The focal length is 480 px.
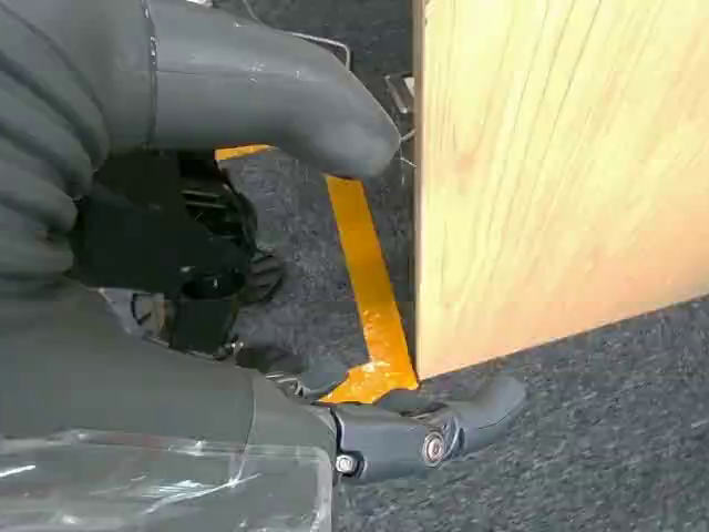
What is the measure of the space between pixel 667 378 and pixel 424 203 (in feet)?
1.93

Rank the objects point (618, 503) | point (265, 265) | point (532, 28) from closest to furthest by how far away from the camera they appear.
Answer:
point (532, 28), point (618, 503), point (265, 265)

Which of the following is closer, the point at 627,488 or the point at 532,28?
the point at 532,28

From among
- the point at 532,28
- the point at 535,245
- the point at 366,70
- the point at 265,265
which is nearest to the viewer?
the point at 532,28

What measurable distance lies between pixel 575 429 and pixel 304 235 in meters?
0.50

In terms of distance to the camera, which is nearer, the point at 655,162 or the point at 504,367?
the point at 655,162

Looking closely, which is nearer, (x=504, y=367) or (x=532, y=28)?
(x=532, y=28)

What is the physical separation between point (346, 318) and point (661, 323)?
0.49 metres

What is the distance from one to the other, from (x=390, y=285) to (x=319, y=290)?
11.0cm

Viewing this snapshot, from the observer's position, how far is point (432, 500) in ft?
1.99

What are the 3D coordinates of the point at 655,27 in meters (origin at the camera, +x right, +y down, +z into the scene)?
(0.149, -0.119, 0.224)

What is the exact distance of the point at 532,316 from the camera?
56.9 cm

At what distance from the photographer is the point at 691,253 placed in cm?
52.8

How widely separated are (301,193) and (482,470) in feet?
1.70

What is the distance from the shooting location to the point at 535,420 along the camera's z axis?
2.127 ft

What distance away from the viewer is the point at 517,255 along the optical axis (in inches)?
16.11

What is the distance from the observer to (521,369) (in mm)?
683

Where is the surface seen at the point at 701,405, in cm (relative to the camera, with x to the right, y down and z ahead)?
(50.5, 20.3, 64.6)

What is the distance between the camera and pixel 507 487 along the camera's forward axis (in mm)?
610

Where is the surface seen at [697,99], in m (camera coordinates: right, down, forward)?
(0.216, -0.105, 0.281)

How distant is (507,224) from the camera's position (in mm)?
358

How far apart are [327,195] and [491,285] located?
43.8 centimetres

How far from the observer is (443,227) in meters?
0.34
